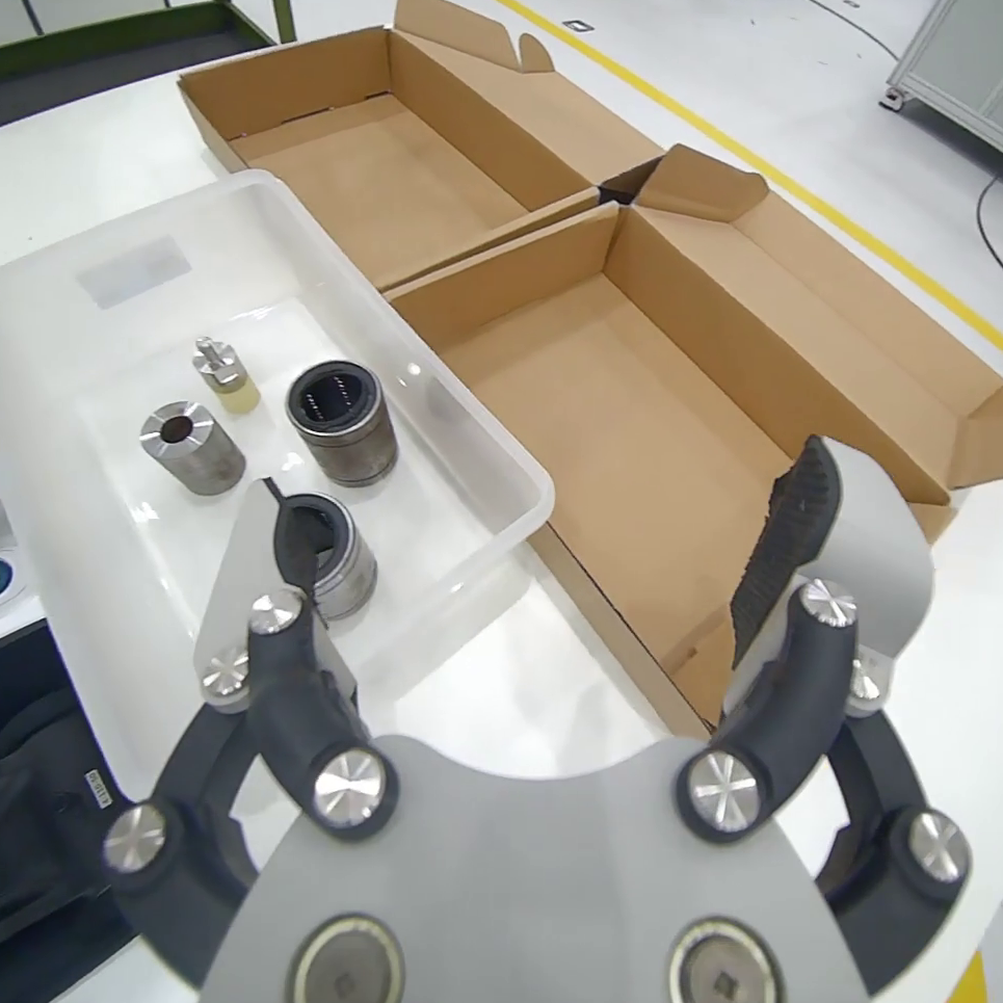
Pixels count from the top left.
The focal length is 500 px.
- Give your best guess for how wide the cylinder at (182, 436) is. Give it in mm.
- Close to 40 millimetres.
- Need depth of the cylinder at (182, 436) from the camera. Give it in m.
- Roughly 0.286 metres from the viewpoint.
